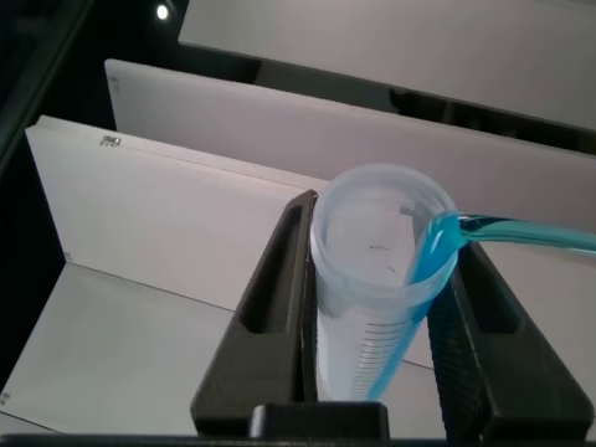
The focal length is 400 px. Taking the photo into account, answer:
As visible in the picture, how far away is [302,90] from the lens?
4.946 feet

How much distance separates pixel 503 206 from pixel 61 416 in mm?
1332

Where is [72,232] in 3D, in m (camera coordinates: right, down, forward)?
(-0.669, 0.028, 1.244)

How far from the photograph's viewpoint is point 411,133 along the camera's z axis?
97.2cm

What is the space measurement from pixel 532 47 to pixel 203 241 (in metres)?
1.245

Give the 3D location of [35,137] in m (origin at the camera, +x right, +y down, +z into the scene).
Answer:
(-0.654, -0.216, 1.048)

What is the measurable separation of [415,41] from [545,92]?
1.548 feet

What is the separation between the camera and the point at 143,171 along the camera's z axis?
38.44 inches

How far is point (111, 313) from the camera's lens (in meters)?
1.249

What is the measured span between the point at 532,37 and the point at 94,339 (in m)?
1.705

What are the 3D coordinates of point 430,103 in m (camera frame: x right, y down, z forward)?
(0.471, -0.425, 1.388)

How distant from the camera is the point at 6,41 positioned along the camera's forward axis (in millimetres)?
2295

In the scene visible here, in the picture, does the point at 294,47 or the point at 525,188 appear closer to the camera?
the point at 525,188

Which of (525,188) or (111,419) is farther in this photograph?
(111,419)

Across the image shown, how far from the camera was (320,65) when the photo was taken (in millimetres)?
1428

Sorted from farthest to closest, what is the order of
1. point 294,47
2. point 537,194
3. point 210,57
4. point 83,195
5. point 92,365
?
point 210,57
point 294,47
point 92,365
point 83,195
point 537,194

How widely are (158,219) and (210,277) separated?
209mm

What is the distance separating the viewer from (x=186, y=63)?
5.548 feet

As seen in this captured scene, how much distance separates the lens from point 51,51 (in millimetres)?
2251

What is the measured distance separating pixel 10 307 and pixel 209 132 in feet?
7.451

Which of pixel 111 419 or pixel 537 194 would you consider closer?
pixel 537 194

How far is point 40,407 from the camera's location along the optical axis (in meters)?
1.196

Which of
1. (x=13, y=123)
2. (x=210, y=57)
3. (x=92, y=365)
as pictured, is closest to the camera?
(x=92, y=365)
